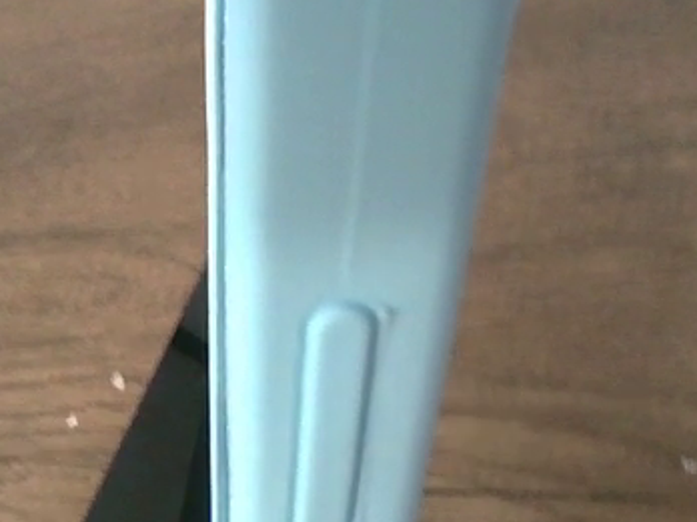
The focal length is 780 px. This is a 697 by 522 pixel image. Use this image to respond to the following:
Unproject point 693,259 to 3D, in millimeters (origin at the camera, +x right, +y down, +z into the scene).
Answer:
(99, 0, 228)

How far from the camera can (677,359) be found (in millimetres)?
215

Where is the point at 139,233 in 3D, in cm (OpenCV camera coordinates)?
(-8.5, -1.1, 31.7)

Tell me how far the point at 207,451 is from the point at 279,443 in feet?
0.703

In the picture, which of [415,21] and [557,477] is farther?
[557,477]

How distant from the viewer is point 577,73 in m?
0.276

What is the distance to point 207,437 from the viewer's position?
9.76 inches

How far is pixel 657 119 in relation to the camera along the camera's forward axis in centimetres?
25.5

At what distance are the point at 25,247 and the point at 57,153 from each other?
50mm

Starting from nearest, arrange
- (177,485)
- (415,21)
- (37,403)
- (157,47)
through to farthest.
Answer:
1. (415,21)
2. (177,485)
3. (37,403)
4. (157,47)

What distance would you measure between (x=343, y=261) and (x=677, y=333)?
8.01 inches

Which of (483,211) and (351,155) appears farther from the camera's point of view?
(483,211)

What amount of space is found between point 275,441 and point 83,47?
395 mm

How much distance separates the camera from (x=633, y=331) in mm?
223

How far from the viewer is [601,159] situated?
0.838ft

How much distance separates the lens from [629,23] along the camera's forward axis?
279mm

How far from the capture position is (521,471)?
0.215 metres

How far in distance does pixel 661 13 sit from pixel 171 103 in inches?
7.81

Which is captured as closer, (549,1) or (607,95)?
(607,95)

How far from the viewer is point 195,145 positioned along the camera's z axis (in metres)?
0.330

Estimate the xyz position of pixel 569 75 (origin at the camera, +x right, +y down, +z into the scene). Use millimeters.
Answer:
(75, -63, 277)

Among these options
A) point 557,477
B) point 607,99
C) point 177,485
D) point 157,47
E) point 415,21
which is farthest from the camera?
point 157,47

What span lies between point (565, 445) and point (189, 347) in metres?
0.132
